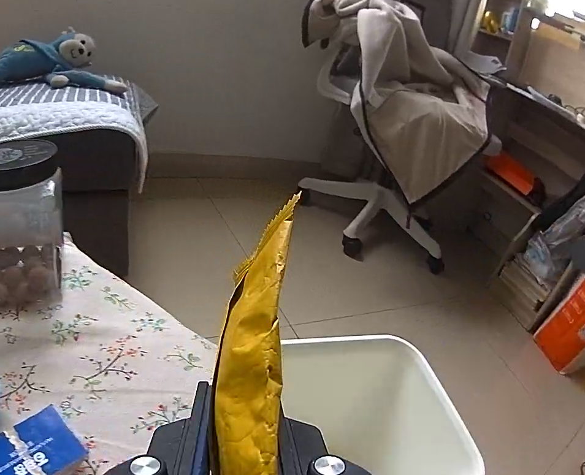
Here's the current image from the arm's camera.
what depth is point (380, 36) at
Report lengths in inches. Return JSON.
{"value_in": 33.1}
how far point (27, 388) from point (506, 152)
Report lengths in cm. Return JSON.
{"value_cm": 178.1}
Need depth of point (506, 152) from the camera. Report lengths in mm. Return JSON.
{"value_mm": 1469}
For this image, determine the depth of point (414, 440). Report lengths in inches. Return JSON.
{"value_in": 15.8}
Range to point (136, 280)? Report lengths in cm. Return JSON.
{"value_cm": 79.4}
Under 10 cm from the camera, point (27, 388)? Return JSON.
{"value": false}
